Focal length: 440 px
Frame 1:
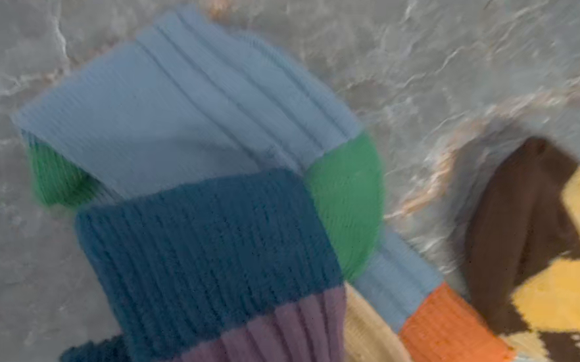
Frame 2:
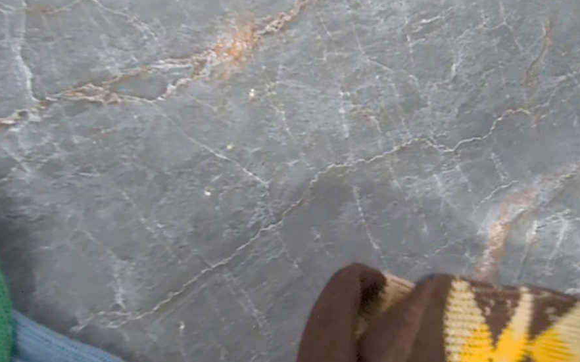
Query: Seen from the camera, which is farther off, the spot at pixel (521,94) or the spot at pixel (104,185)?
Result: the spot at pixel (521,94)
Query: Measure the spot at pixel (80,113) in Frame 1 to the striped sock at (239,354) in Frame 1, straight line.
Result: 0.113 m
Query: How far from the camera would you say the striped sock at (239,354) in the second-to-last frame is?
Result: 0.104 m
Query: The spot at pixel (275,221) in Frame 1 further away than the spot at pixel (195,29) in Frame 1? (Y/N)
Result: N
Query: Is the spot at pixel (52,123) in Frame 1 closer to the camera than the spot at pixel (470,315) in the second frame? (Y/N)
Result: N
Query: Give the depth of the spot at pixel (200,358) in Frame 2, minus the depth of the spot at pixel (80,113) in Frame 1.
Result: -0.040 m
